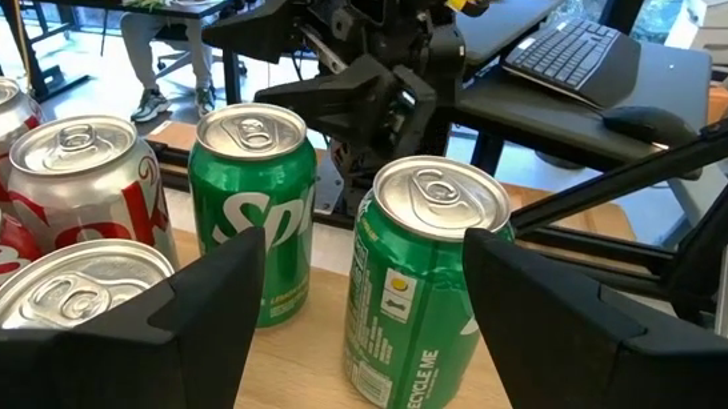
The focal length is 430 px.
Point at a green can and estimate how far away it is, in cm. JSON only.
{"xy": [252, 160], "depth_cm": 19.9}
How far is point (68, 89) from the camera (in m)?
2.83
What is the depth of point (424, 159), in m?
0.19
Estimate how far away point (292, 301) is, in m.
0.26
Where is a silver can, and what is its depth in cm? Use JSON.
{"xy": [84, 181], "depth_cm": 18.6}
